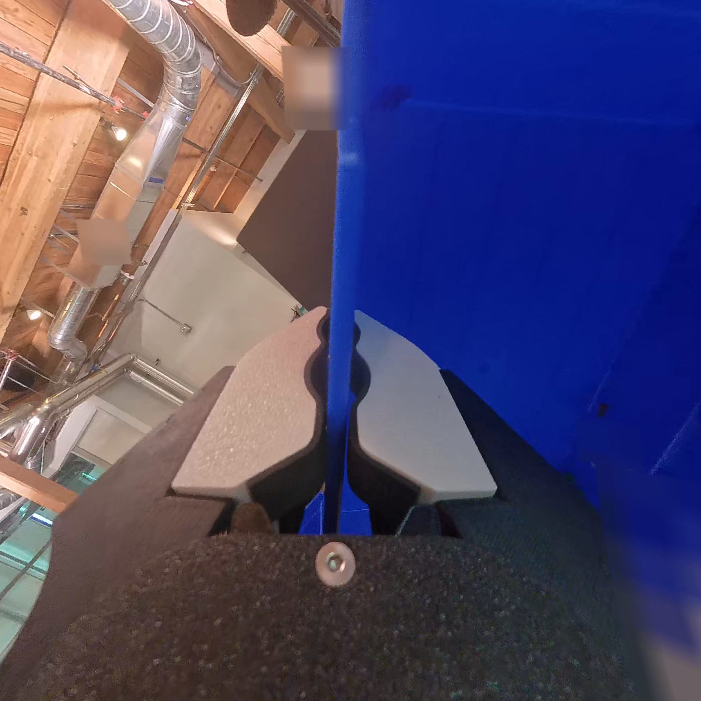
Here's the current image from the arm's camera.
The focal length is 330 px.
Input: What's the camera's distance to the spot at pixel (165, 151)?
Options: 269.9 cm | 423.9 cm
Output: 269.9 cm
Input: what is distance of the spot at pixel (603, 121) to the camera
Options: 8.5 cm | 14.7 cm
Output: 14.7 cm
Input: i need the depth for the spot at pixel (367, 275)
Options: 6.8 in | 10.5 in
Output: 6.8 in
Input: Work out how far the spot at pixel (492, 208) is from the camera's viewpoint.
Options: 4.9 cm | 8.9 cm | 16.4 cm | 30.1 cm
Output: 16.4 cm
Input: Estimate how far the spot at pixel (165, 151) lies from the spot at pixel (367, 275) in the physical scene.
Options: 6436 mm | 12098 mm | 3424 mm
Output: 3424 mm
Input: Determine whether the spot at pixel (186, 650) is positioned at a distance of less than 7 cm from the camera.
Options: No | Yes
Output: Yes
